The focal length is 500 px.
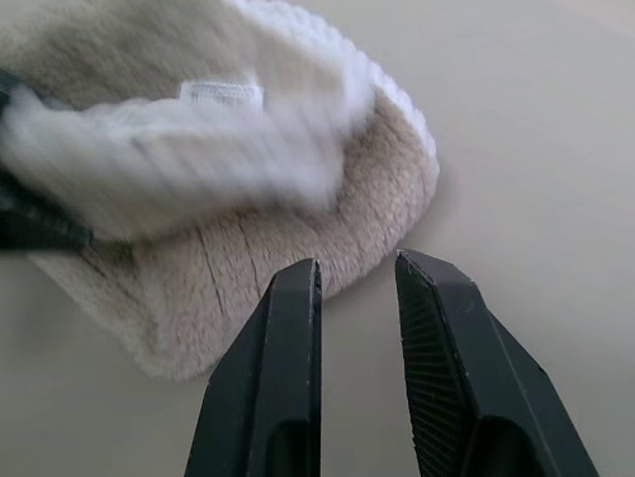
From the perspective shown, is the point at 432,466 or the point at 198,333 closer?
the point at 432,466

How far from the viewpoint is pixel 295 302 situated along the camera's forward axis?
0.075m

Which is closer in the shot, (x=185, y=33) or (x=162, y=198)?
(x=162, y=198)

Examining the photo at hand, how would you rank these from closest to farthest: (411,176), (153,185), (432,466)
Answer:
(432,466) < (153,185) < (411,176)

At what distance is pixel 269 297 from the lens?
7.7 centimetres

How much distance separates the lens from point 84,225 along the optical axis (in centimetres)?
10.6

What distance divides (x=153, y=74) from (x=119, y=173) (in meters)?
0.055

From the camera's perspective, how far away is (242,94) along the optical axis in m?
0.117

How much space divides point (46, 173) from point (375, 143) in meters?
0.081

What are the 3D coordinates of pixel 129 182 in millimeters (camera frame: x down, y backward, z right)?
(-11, -100, -38)

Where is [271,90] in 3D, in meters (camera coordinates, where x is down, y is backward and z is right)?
(-0.038, -0.128, -0.012)

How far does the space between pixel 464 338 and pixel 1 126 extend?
0.099 meters

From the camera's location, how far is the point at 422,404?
0.076m

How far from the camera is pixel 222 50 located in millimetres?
137

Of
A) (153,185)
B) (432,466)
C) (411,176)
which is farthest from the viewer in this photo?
(411,176)

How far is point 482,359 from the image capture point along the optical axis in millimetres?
65

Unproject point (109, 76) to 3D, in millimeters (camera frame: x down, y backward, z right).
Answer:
(-47, -145, -61)

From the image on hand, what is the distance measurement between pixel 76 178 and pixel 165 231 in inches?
0.85

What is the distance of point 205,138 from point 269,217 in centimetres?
2.8

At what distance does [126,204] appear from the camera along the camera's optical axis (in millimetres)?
102

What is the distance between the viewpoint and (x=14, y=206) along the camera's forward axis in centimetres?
10.0
